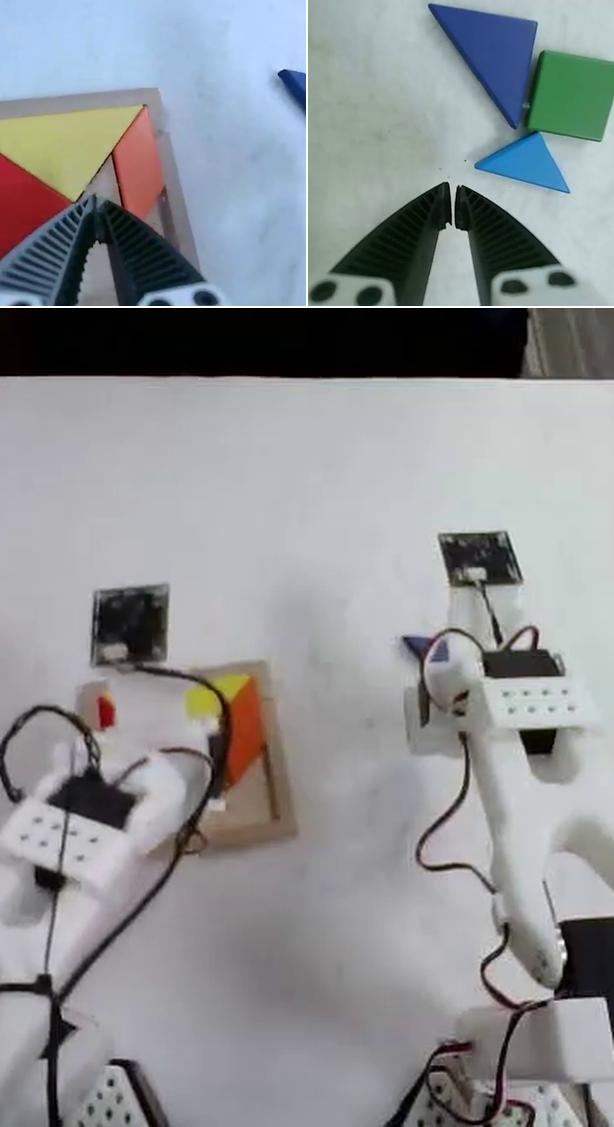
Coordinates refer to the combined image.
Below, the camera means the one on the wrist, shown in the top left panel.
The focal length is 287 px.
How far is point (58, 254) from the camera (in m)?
0.093
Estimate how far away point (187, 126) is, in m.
0.175
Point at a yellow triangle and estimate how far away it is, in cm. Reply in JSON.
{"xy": [53, 143], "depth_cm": 14.5}
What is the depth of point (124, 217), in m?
0.109
